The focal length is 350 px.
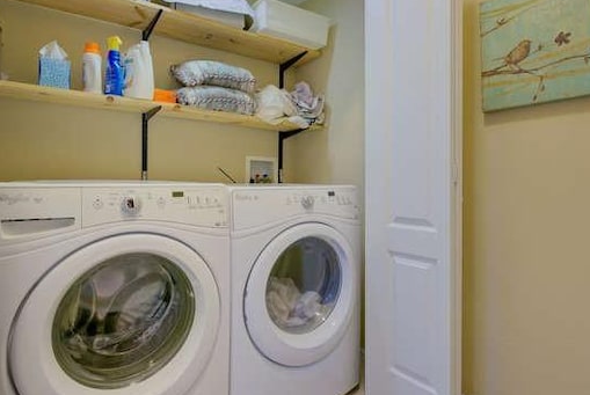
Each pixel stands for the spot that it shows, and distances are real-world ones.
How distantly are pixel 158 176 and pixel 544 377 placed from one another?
1.87m

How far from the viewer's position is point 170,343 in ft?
3.92

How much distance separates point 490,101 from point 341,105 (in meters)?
0.83

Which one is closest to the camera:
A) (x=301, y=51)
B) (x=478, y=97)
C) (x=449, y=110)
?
(x=449, y=110)

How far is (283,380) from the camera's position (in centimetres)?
137

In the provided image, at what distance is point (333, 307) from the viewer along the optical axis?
1575mm

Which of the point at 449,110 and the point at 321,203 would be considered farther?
the point at 321,203

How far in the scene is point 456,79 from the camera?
1232 mm

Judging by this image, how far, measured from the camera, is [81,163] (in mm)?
1620

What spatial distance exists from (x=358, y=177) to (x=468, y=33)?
84 centimetres

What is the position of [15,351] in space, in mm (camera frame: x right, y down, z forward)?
(-711, 390, 866)

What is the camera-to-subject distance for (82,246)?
0.95 m

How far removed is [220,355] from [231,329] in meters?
0.09

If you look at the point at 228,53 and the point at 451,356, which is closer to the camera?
the point at 451,356

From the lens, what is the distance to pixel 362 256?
1881 millimetres

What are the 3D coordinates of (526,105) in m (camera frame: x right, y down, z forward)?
(0.84, -0.34, 1.31)

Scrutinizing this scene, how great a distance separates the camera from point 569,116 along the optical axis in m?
1.22

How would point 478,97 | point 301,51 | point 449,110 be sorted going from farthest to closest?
point 301,51
point 478,97
point 449,110

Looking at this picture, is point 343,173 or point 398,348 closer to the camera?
point 398,348

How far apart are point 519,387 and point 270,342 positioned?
95cm

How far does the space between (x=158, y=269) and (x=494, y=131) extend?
4.52 ft

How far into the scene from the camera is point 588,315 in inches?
47.6

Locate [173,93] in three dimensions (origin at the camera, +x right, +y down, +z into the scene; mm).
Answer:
(-588, -503, 1629)
